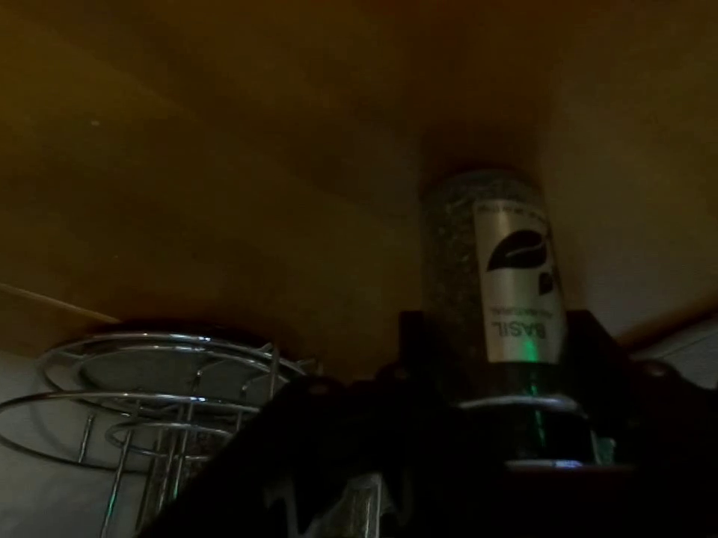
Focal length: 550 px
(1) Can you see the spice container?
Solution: Yep
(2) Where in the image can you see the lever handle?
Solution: No lever handle in view
